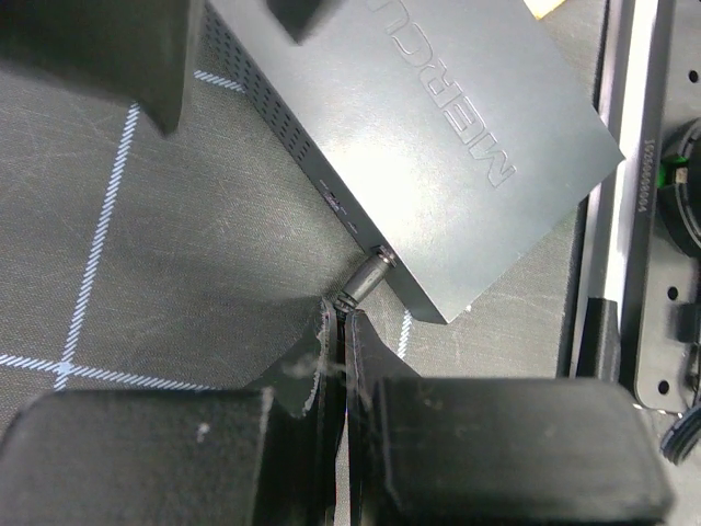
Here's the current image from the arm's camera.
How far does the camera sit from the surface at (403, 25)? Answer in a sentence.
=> The surface at (403, 25) sits 14.3 cm from the camera.
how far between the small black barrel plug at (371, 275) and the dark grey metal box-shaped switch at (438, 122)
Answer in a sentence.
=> The actual distance between the small black barrel plug at (371, 275) and the dark grey metal box-shaped switch at (438, 122) is close to 5.7 cm.
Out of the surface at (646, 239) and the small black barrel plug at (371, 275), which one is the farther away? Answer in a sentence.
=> Seen from the camera, of the surface at (646, 239) and the small black barrel plug at (371, 275) the further one is the surface at (646, 239).
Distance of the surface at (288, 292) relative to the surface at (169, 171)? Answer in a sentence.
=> From the surface at (169, 171) to the surface at (288, 292) it is 5.7 cm.
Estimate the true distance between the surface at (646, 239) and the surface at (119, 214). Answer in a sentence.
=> Taking depth into account, the surface at (646, 239) and the surface at (119, 214) are 20.9 cm apart.
